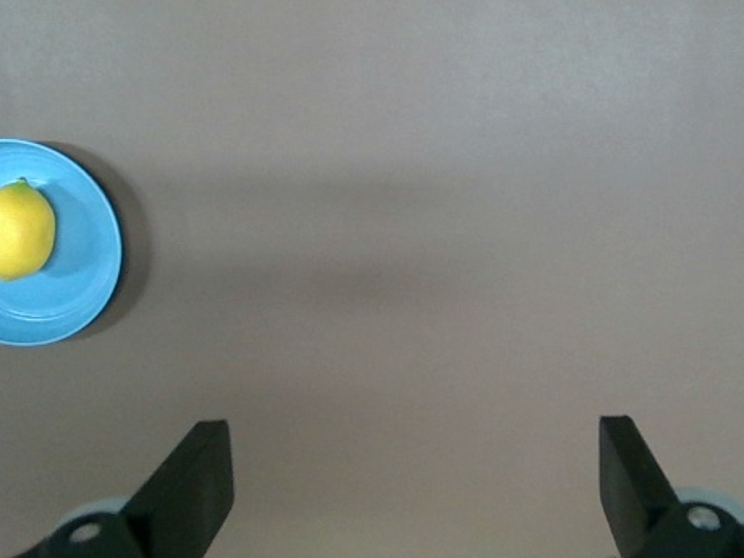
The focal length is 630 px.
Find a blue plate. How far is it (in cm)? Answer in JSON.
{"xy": [42, 308], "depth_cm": 61.1}
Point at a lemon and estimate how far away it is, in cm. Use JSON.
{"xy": [13, 220], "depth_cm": 54.6}
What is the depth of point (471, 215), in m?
0.604
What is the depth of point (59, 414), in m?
0.635
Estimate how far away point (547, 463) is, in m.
0.640
